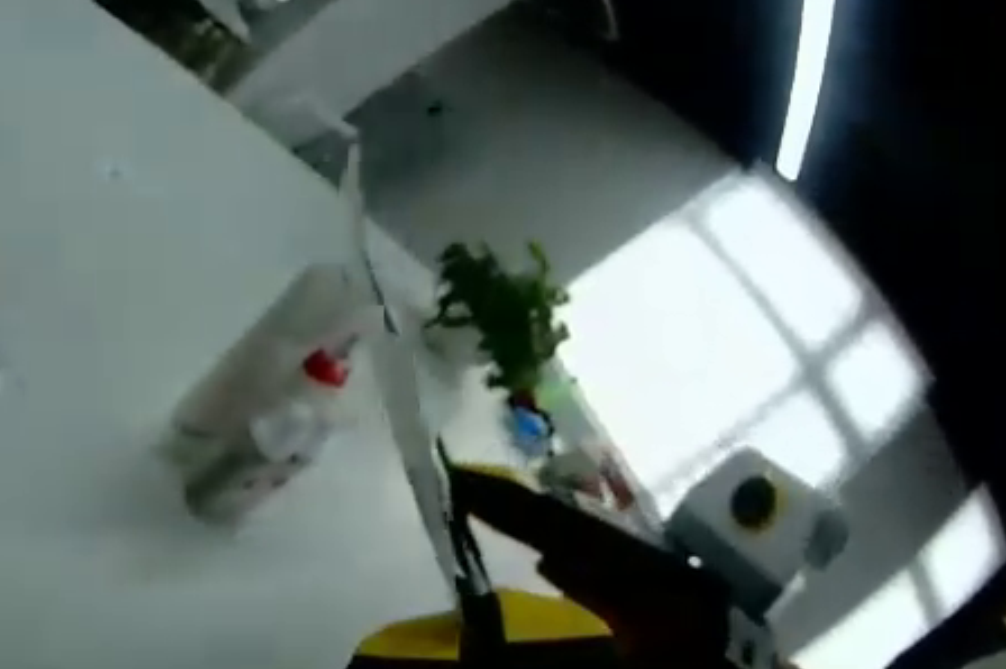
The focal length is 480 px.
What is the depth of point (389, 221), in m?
3.114
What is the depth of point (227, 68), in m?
2.224
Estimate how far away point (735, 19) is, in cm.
185.9
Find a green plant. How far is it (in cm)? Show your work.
Pixel: (492, 299)
Opposite edges: (499, 261), (499, 387)
Apparent span = 387 - 261 = 126 px
True span ≈ 29.9 cm
Distance = focal length · true span / apparent span = 480 · 29.9 / 126 = 113.9 cm
